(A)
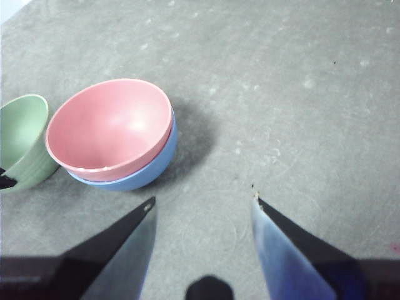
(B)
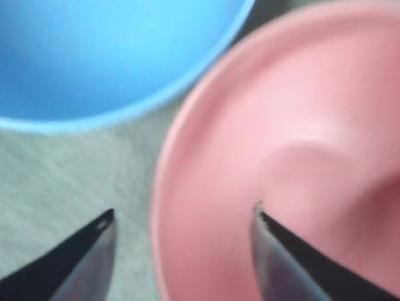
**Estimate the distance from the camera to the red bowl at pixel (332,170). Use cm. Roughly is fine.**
The camera is separated from the red bowl at pixel (332,170) by 19 centimeters.

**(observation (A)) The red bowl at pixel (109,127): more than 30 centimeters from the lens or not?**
yes

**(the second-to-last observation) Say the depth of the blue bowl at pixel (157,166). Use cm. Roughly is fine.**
The blue bowl at pixel (157,166) sits 32 centimeters from the camera.

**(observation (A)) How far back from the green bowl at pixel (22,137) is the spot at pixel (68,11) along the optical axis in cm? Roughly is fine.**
Taking the green bowl at pixel (22,137) as the reference, the spot at pixel (68,11) is farther away by 22 centimeters.

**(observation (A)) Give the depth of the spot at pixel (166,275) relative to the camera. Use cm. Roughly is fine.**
The z-distance from the camera to the spot at pixel (166,275) is 32 centimeters.

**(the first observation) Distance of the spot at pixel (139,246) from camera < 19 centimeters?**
yes

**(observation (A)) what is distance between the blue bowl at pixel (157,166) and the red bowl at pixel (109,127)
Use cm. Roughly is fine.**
The vector from the blue bowl at pixel (157,166) to the red bowl at pixel (109,127) has a length of 13 centimeters.

